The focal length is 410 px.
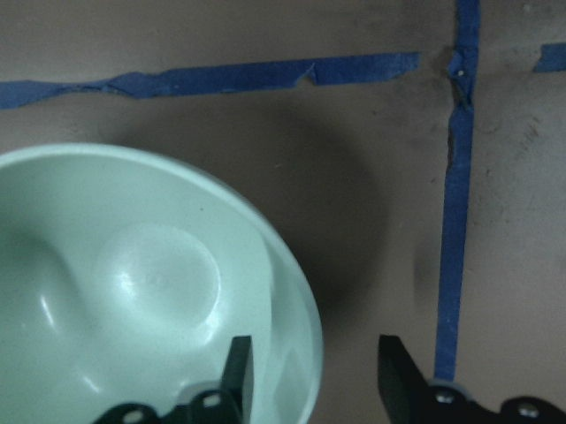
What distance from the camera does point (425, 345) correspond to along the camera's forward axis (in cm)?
19.0

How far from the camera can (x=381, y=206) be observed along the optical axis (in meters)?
0.169

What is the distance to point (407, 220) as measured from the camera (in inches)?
6.75

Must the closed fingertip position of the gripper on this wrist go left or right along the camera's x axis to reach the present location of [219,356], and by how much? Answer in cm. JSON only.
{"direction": "left", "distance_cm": 4.0}

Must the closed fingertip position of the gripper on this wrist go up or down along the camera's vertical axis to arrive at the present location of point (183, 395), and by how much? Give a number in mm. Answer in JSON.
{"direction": "down", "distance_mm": 22}

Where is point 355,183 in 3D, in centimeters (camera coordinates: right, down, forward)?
(2.9, -1.2, 16.6)

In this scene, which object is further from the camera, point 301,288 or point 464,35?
point 464,35

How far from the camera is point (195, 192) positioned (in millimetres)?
150

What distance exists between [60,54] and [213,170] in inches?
2.75

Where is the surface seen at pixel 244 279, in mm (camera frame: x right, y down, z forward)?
(-16, 27, 166)

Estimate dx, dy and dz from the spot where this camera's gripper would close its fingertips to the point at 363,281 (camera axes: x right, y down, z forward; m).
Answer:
(0.022, -0.027, 0.020)

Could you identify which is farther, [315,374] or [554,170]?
[554,170]

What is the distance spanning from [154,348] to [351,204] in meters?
0.107

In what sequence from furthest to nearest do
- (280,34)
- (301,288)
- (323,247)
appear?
(323,247) > (280,34) > (301,288)

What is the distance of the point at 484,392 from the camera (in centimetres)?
19.8

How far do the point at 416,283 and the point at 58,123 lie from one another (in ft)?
0.528

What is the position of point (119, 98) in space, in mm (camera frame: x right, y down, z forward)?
(-63, -43, 156)

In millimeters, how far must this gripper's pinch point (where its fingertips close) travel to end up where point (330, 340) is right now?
30

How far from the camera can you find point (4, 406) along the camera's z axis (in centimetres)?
15.3

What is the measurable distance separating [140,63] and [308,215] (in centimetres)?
8.7

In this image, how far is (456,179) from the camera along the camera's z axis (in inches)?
6.54

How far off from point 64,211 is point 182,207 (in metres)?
0.042

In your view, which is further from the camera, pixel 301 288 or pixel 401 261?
pixel 401 261

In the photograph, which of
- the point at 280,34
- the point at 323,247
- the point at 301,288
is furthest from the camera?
the point at 323,247

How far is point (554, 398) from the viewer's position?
200mm

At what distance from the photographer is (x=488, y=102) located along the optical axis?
0.515 ft

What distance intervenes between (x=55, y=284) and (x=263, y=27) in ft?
0.432
